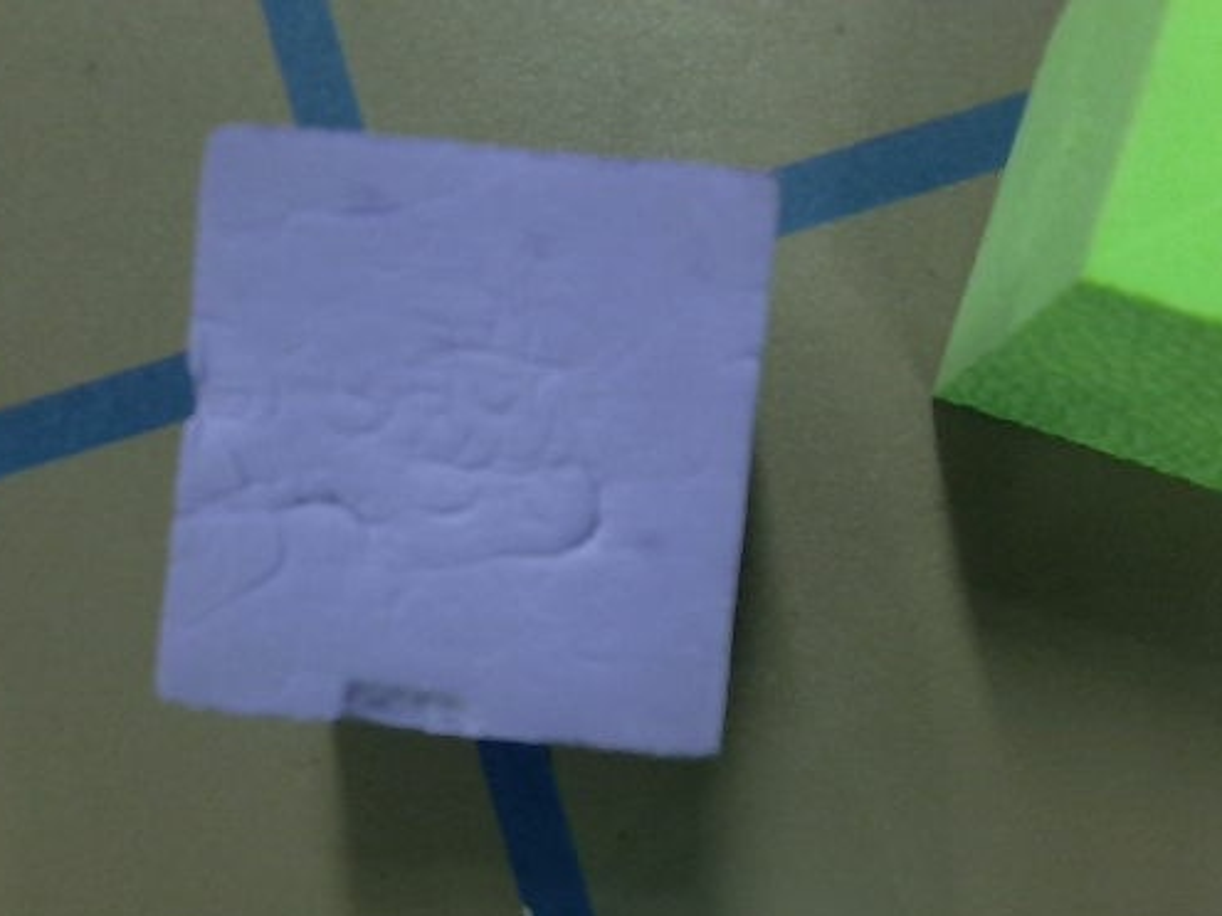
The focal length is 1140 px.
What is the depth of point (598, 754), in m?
0.173
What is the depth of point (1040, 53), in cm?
17.2
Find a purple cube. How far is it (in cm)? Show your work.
Pixel: (475, 359)
Edge pixels: (440, 733), (494, 150)
Apparent span = √((494 − 440)² + (733 − 150)²) = 585 px
Actual span ≈ 5.9 cm
Depth = focal length × actual span ÷ apparent span = 1140 × 5.9 ÷ 585 = 11.5 cm
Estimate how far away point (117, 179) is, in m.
0.176
